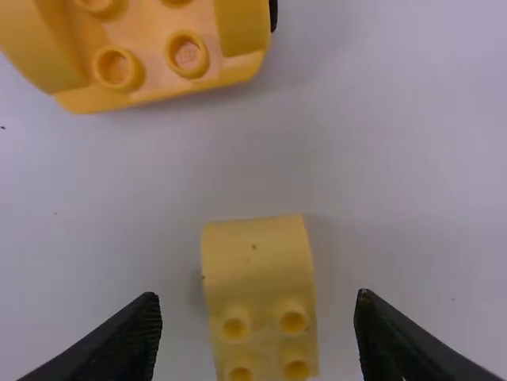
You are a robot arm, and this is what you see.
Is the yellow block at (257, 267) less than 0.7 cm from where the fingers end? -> No
